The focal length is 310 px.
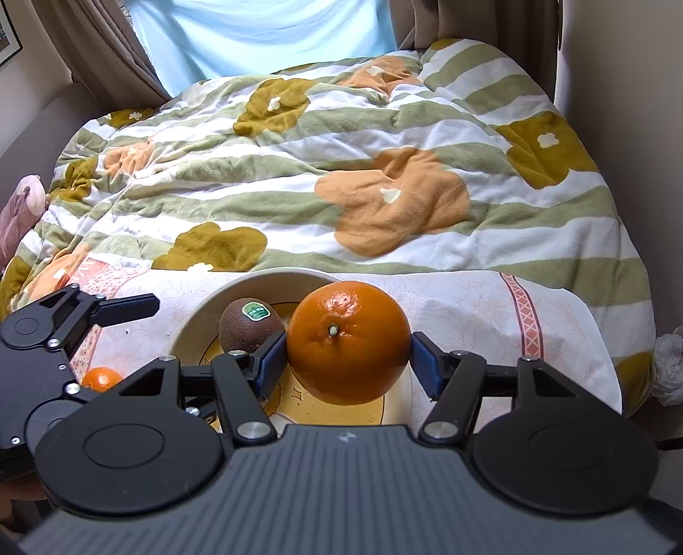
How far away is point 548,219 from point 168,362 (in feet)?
1.745

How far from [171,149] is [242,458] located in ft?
3.286

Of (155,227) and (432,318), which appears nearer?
(432,318)

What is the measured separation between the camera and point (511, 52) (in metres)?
0.815

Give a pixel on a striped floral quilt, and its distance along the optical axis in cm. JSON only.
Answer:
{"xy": [342, 170], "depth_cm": 62.8}

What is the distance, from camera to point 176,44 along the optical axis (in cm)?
106.1

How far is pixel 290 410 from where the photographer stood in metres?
0.212

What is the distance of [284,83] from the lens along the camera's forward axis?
30.76 inches

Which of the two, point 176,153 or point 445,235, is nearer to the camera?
point 445,235

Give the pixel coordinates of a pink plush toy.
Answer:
[21, 209]

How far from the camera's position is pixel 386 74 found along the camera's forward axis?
2.637 ft

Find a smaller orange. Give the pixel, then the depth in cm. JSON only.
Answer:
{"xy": [101, 379], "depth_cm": 21.7}

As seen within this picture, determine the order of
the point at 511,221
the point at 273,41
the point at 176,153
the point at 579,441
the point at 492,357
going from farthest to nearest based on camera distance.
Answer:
the point at 273,41
the point at 176,153
the point at 511,221
the point at 492,357
the point at 579,441

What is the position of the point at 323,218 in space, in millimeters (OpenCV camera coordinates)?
(-37, -75, 544)

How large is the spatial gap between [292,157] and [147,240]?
1.307 feet

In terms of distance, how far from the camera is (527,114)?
1.941 ft

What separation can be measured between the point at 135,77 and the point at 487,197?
1.506 meters

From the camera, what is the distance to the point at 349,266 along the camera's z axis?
0.491 metres

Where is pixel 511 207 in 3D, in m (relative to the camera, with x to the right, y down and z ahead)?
(0.279, -0.092, 0.479)

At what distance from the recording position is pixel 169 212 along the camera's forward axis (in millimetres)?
696

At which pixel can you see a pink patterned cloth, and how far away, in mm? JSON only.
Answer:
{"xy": [470, 316], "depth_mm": 229}

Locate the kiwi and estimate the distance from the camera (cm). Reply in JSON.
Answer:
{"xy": [250, 324], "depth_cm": 21.1}
